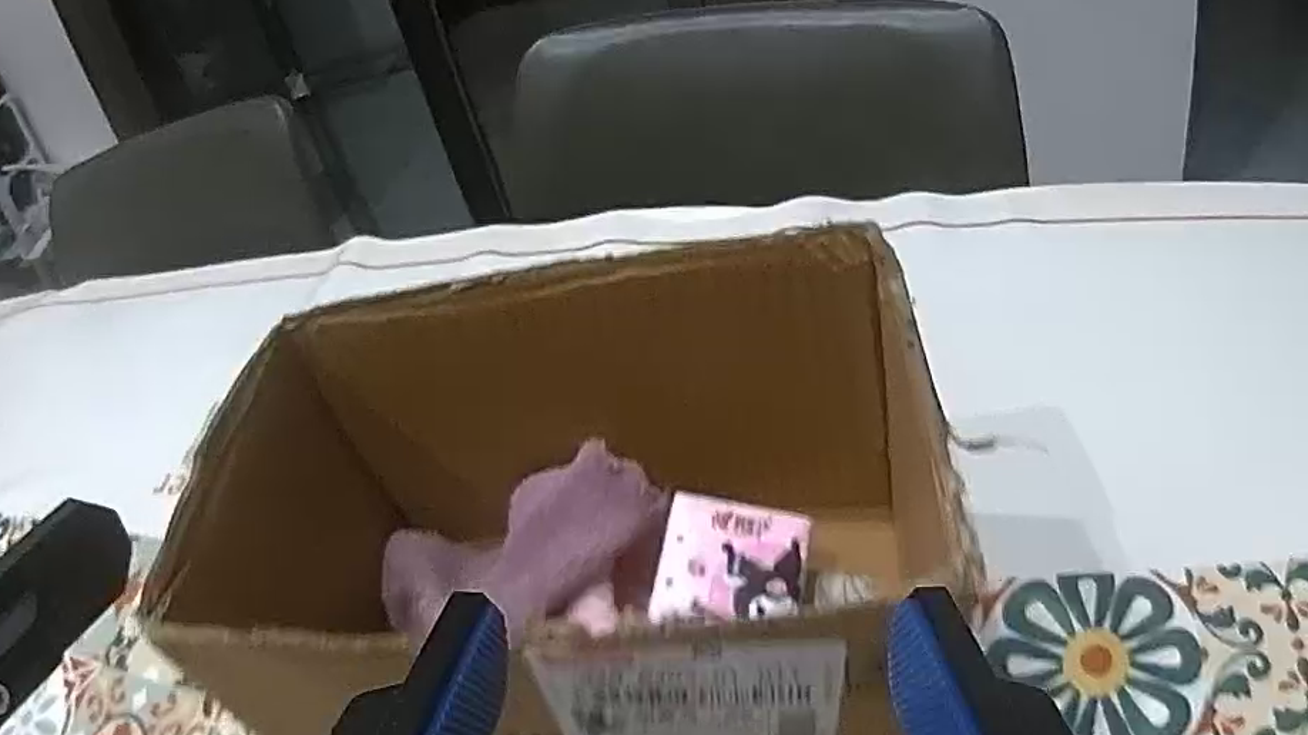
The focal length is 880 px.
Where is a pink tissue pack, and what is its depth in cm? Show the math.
Position in the image: (725, 556)
Edges: (661, 554), (803, 582)
Size in the image = √((803 - 661)² + (582 - 554)²) = 145 px
Actual size ≈ 5.0 cm
Distance from the camera = focal length · actual size / size in the image = 880 · 5.0 / 145 = 30.3 cm
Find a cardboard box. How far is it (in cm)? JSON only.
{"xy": [757, 369], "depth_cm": 31.7}
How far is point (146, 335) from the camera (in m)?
0.638
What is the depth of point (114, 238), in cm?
73.3
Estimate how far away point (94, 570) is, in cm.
10.8
